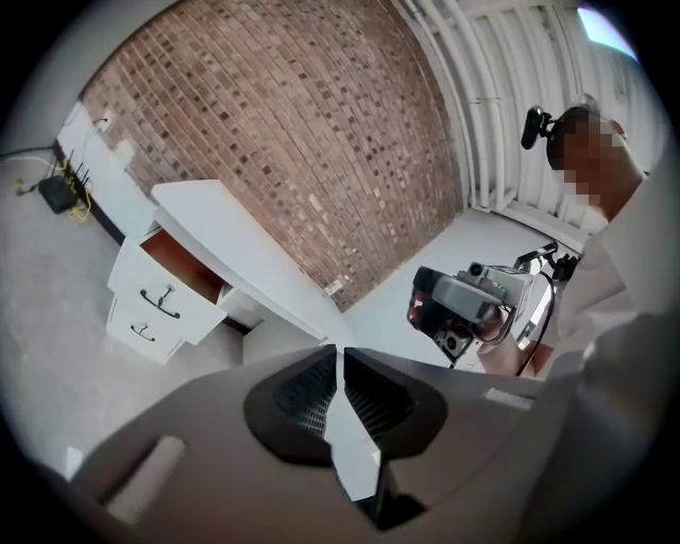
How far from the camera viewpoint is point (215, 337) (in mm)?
870

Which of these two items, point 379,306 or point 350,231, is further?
point 379,306

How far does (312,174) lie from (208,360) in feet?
4.045

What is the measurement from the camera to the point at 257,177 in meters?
0.749

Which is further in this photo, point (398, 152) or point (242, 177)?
point (398, 152)

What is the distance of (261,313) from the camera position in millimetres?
1024

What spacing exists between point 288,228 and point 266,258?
14.28 inches

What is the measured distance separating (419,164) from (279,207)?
1.065 metres

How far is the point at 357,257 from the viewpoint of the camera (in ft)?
4.114

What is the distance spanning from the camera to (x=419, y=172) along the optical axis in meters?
1.058

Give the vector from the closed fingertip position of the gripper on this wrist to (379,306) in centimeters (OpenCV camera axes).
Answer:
(36.9, 27.3, 124.7)

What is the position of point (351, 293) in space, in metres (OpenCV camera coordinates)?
(0.132, 0.221, 1.429)

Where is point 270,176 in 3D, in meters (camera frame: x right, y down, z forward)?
(-0.358, -0.502, 0.771)

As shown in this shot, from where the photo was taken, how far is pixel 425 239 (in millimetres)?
1437

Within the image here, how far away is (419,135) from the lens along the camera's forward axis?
0.901 metres

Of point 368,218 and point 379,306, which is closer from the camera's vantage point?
point 368,218

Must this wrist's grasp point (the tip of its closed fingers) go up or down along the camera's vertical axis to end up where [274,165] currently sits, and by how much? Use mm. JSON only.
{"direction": "up", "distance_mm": 612}

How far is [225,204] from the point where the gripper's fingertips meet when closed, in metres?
0.746

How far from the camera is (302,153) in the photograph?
2.508 feet

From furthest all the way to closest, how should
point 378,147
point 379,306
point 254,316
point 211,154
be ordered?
point 379,306
point 254,316
point 378,147
point 211,154

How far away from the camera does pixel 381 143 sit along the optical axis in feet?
2.851

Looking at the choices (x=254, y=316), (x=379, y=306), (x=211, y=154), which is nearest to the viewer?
(x=211, y=154)

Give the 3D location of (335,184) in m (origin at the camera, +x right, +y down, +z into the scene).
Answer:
(-0.007, -0.519, 0.918)

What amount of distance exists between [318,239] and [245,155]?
654mm

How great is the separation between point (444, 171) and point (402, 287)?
110.3 centimetres

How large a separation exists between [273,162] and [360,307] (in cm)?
129.5

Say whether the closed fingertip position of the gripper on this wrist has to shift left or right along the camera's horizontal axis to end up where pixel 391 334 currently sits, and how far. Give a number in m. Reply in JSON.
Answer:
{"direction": "right", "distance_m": 0.420}
